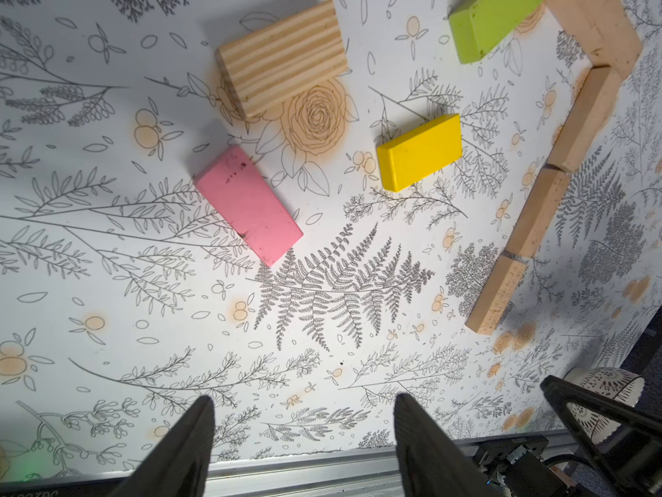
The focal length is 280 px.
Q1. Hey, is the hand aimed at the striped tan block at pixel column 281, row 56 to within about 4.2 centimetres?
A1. No.

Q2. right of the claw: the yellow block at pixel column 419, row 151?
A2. Yes.

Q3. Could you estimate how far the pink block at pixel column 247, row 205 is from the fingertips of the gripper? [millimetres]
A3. approx 93 millimetres

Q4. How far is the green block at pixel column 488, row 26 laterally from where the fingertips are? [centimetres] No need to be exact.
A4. For the green block at pixel column 488, row 26: 11 centimetres right.

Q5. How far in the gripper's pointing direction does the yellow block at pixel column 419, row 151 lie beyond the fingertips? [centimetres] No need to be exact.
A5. 12 centimetres along the approach axis.

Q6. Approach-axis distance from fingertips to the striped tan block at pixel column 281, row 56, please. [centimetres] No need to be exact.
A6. I'd say 9 centimetres.

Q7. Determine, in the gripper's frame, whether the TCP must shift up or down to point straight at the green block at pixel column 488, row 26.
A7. In the tool frame, pointing straight at the green block at pixel column 488, row 26 requires the gripper to move up.

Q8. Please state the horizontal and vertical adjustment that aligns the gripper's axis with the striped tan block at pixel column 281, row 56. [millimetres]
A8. The sideways and vertical offset from the gripper's axis to the striped tan block at pixel column 281, row 56 is 9 millimetres left and 104 millimetres up.

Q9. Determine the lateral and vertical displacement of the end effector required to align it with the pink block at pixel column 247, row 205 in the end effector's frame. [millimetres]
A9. In the tool frame, pointing the fingers straight at the pink block at pixel column 247, row 205 calls for a shift of 28 millimetres left and 40 millimetres up.

